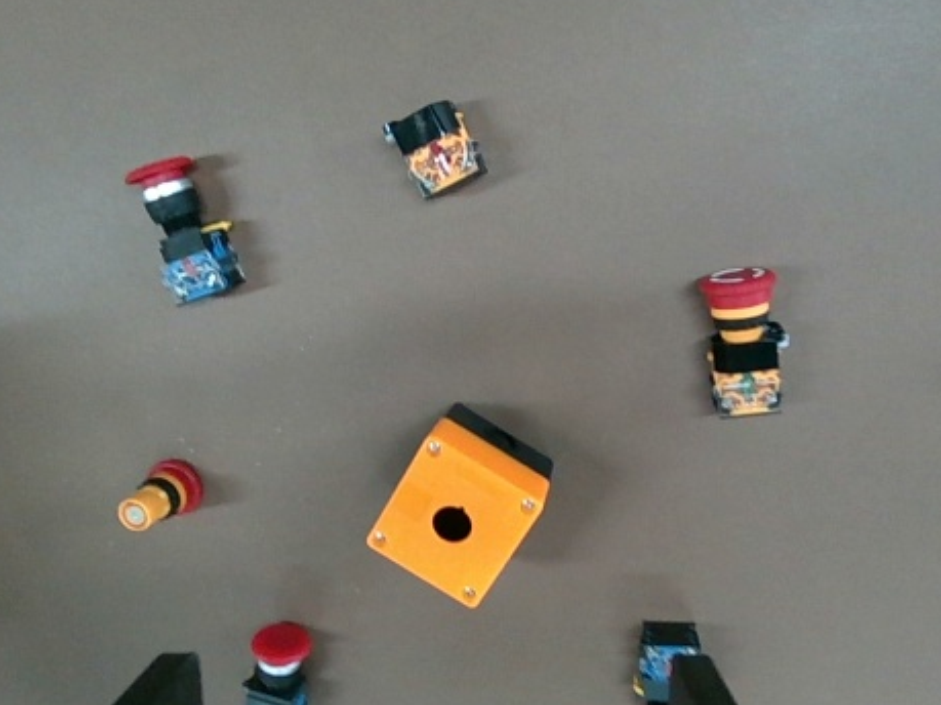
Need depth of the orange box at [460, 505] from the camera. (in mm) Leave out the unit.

424

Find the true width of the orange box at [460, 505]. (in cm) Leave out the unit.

7.2

